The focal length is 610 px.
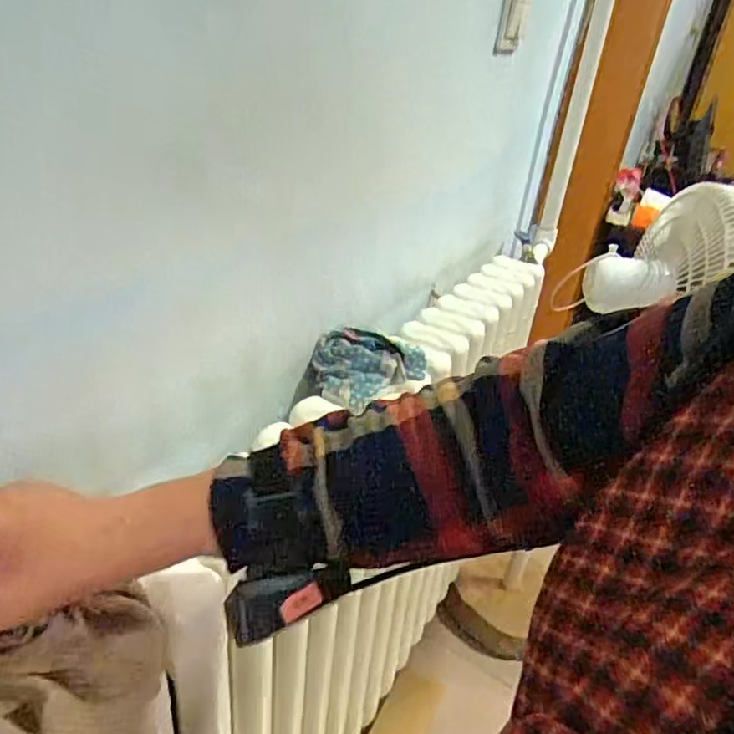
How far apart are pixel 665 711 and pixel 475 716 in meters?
1.268

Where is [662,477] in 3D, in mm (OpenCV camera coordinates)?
(120, 45, 248)

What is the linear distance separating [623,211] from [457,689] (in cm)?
170.2

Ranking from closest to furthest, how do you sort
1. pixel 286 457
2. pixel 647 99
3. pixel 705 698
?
1. pixel 705 698
2. pixel 286 457
3. pixel 647 99

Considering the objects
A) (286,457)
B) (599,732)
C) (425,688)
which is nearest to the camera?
(599,732)

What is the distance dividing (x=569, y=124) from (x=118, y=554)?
1.269 meters

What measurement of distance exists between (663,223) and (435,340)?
2.117 feet

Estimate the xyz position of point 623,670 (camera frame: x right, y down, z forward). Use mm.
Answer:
(87, 103, 208)

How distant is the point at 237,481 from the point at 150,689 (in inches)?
5.75

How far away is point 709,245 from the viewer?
3.499ft

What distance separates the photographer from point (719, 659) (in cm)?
18.2

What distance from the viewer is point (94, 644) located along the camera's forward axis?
36.1 centimetres

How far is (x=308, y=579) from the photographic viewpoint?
0.349 metres

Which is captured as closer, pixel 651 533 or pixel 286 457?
pixel 651 533

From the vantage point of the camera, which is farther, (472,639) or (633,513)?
(472,639)

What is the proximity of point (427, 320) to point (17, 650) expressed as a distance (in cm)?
62.9

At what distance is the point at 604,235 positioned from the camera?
2230 mm

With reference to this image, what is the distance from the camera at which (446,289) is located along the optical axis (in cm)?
98.6

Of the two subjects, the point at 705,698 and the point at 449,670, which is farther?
the point at 449,670

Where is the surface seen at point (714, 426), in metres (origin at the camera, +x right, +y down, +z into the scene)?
(0.133, 0.023, 0.234)

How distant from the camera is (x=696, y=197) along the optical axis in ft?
3.721

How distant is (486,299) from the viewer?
0.931 m

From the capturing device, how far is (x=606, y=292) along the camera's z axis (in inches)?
46.49
